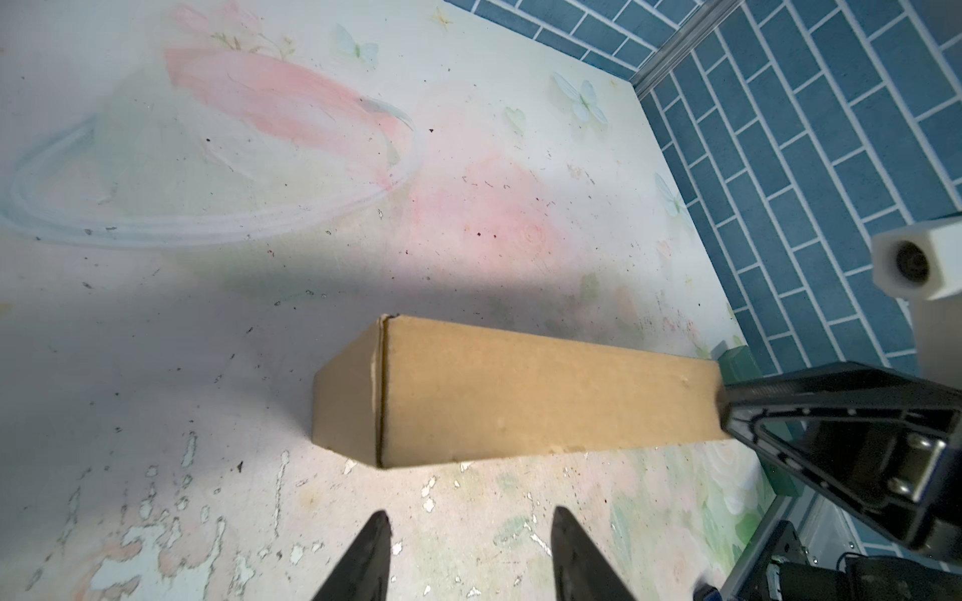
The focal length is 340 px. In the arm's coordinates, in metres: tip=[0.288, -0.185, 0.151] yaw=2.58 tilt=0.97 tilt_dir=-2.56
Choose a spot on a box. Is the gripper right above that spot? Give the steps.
Box: at (432, 391)
Where the gripper would land: (341, 499)
Gap right in the picture: about -0.008 m, after correcting for the viewing angle (in raw pixels, the point is right of the landing spot)
Gap up in the picture: about 0.035 m
Picture right, in the arm's axes = (cos(yaw), sin(yaw)) = (cos(2.58), sin(2.58)) = (-0.846, 0.533)
Picture up, in the arm's axes = (-sin(yaw), cos(yaw)) = (-0.533, -0.846)
Move = gap right * picture right + gap up * picture up = -0.008 * (-0.846, 0.533) + 0.035 * (-0.533, -0.846) = (-0.012, -0.034) m
Target = tip + move = (0.288, -0.185) + (-0.012, -0.034) = (0.276, -0.219) m
Distance to move = sqrt((-0.012)^2 + (-0.034)^2) = 0.036 m
Lined up (within 0.02 m)? 0.036 >= 0.02, so no
